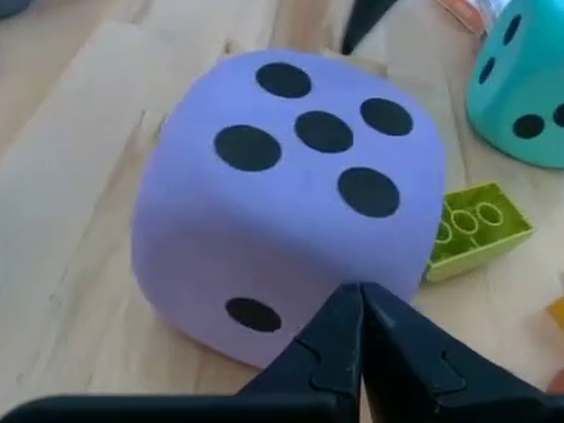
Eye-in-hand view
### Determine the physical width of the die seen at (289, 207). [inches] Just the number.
2.9

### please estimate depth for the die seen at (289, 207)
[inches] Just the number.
4.2

